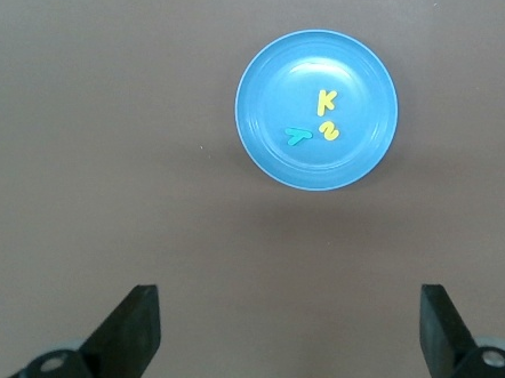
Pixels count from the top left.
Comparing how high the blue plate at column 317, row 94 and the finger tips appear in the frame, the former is higher.
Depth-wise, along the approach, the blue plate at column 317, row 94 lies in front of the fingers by 15.7 inches.
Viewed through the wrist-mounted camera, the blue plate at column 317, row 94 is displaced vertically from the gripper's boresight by 2.7 inches up.
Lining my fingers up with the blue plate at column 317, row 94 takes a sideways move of 0.3 inches to the right.
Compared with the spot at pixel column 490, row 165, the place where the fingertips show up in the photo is lower.
